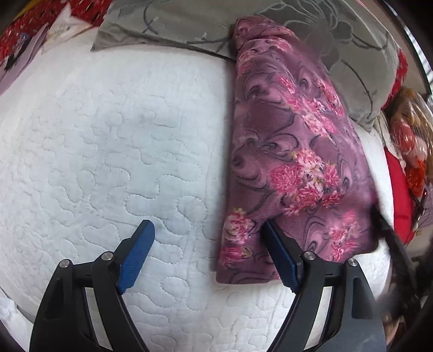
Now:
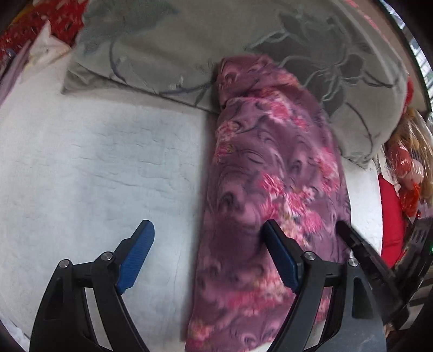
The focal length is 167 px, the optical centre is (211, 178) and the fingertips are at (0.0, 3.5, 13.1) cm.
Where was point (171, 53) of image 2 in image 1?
[196, 14]
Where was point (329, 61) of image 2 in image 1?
[322, 25]
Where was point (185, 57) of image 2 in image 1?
[208, 17]
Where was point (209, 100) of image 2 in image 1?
[228, 48]
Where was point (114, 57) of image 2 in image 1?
[147, 18]
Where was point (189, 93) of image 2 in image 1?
[212, 43]
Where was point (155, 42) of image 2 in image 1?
[183, 6]
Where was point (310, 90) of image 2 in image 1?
[308, 45]
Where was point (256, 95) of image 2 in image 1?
[265, 38]
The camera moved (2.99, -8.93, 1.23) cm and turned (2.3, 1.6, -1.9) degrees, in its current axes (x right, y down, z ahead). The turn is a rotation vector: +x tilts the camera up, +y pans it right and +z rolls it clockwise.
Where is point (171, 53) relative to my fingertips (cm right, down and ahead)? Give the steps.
Match in image 1: (196, 14)
Lens distortion: too large to triangulate
Depth ≈ 15.9 cm
Right of the camera ≈ -4.9 cm
Down from the camera ≈ -15.3 cm
From the fingertips = (right, down, depth) − fingertips = (-4.9, -15.3, 15.9) − (0.0, 3.5, 13.1) = (-4.9, -18.8, 2.8) cm
Would the fingertips close on that exact spot? no
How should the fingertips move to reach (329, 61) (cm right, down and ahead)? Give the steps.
Match in image 1: (322, 25)
Lens distortion: too large to triangulate
Depth ≈ 15.0 cm
Right of the camera ≈ 17.2 cm
Down from the camera ≈ -17.0 cm
From the fingertips = (right, down, depth) − fingertips = (17.2, -17.0, 15.0) − (0.0, 3.5, 13.1) = (17.2, -20.5, 1.9) cm
Would the fingertips close on that exact spot? no
